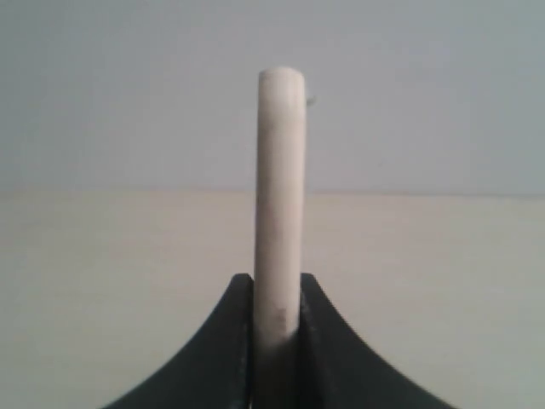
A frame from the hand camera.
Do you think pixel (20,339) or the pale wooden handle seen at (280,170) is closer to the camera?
The pale wooden handle seen at (280,170), it seems.
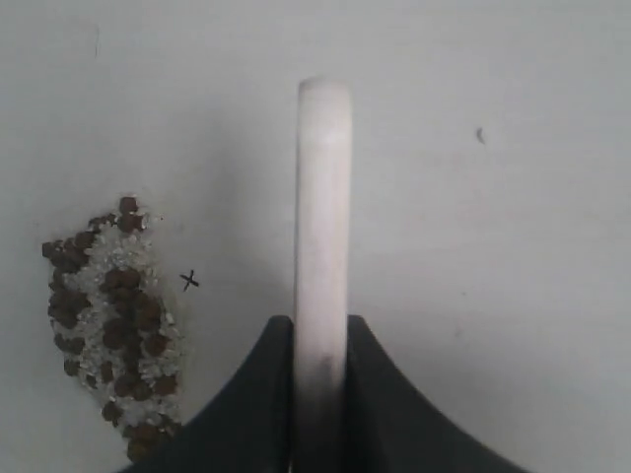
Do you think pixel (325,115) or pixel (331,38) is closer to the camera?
Pixel (325,115), it seems.
